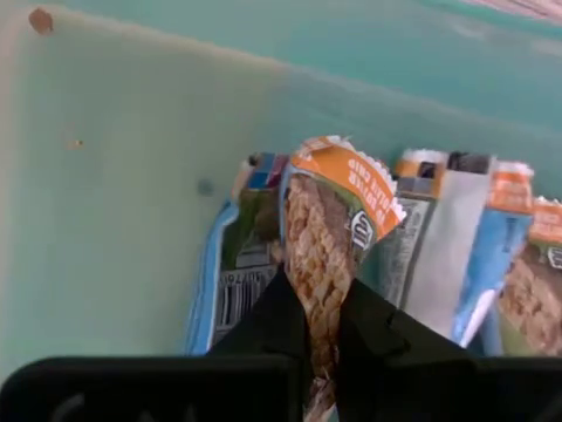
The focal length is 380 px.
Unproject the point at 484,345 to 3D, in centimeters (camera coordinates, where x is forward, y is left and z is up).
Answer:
(11.7, -6.2, -4.1)

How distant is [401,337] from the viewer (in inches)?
2.53

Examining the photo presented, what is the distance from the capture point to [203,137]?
124 mm

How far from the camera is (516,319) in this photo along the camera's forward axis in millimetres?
115

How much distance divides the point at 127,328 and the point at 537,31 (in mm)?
170

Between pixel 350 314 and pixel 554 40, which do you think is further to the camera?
pixel 554 40

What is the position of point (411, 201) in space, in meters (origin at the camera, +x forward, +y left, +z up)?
(0.116, -0.040, 0.003)

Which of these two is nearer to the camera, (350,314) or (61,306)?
(350,314)

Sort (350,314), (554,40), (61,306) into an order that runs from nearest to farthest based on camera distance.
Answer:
(350,314) < (554,40) < (61,306)

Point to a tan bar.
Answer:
[328,235]

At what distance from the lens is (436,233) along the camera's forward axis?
113 millimetres

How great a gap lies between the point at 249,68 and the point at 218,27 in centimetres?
1.5

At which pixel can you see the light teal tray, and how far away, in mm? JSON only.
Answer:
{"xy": [108, 199], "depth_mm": 129}

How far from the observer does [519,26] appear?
11.6 centimetres

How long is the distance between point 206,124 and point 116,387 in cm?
9.9

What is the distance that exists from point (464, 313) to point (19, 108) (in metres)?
0.153

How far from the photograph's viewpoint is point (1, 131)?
0.123 m

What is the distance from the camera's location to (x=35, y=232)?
0.131 m

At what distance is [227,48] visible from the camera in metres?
0.117
